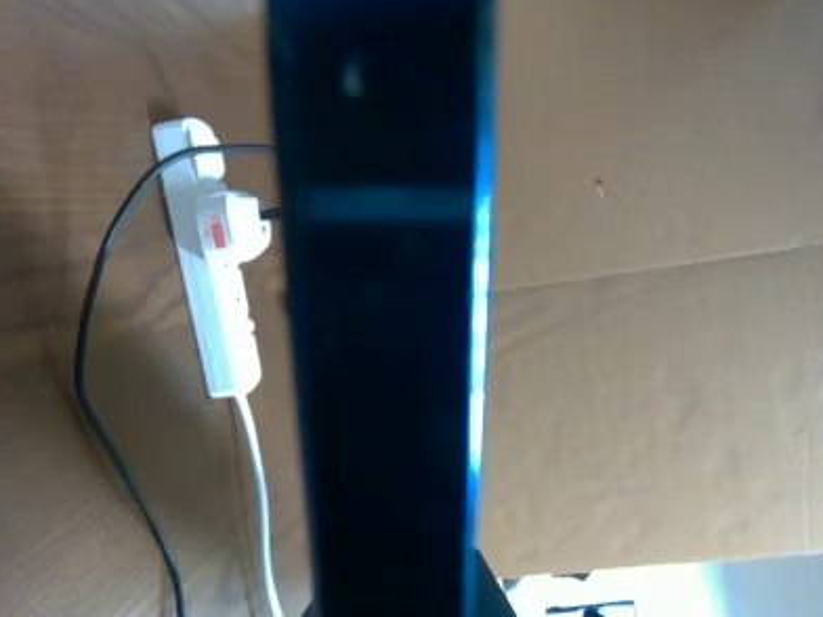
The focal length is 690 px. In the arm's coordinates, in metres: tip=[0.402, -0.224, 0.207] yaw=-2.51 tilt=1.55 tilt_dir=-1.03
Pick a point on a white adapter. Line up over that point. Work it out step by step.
White adapter: pixel (221, 233)
Spot straight below the gripper: left of the picture
Offset right in the picture ≈ 0.077 m
Offset up in the picture ≈ 0.387 m
Picture right, in the arm's axes = (cos(yaw), sin(yaw)) = (cos(-2.51), sin(-2.51)) = (-0.807, -0.590)
Picture up, in the arm's axes = (-sin(yaw), cos(yaw)) = (0.590, -0.807)
Move = offset right * picture right + offset up * picture up = 0.077 * (-0.807, -0.590) + 0.387 * (0.590, -0.807) = (0.166, -0.358) m
New position = tip + move = (0.402, -0.224) + (0.166, -0.358) = (0.568, -0.582) m
Distance to move = sqrt(0.166^2 + (-0.358)^2) = 0.395 m
Lined up to begin with (within 0.02 m)? 0.395 >= 0.02, so no
